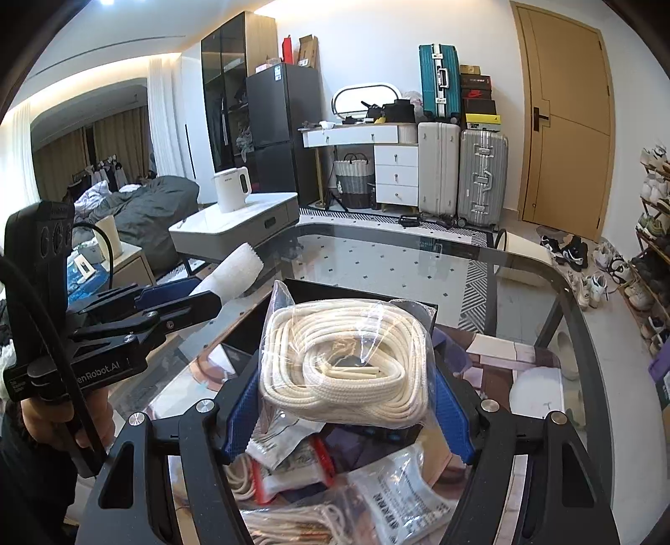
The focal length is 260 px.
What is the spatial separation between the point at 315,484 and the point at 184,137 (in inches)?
149.26

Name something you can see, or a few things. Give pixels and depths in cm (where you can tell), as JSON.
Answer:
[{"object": "printed plastic pouch", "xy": [402, 499], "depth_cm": 14.8}, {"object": "bagged cream rope coil", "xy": [346, 356]}, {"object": "black box", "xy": [360, 296]}]

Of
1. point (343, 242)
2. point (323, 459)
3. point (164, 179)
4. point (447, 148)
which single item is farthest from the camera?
point (164, 179)

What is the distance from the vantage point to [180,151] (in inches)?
101.12

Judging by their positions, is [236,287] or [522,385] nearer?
[236,287]

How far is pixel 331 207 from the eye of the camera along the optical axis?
228.0 cm

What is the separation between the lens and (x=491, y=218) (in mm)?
1586

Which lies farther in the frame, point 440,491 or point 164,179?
point 164,179

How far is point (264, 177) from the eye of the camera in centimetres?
228.6

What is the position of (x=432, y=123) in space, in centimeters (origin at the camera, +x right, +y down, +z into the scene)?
(58.0, -114.0, 142.3)

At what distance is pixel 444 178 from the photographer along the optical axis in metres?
1.614

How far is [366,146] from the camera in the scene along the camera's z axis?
1936 millimetres

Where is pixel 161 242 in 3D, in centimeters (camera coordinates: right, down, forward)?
(-125.7, -32.1, 137.7)

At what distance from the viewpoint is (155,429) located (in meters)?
0.057

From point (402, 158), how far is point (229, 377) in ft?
6.125

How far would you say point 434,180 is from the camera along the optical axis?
1.660 meters

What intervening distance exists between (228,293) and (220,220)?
46.15 inches

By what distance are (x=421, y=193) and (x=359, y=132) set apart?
66.0 centimetres
